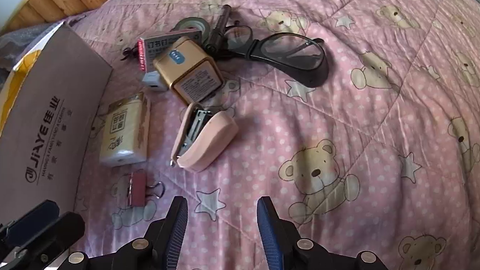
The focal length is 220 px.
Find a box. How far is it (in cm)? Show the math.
Location: (189, 73)
Edge pixels: (169, 88), (208, 55)
Apparent span = sqrt((208 - 169)**2 + (88 - 55)**2) = 51 px
Actual span ~ 4.5 cm
Depth = focal length * actual span / apparent span = 220 * 4.5 / 51 = 19.4 cm
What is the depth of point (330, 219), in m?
0.140
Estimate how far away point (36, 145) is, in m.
0.184
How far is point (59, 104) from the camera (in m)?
0.216
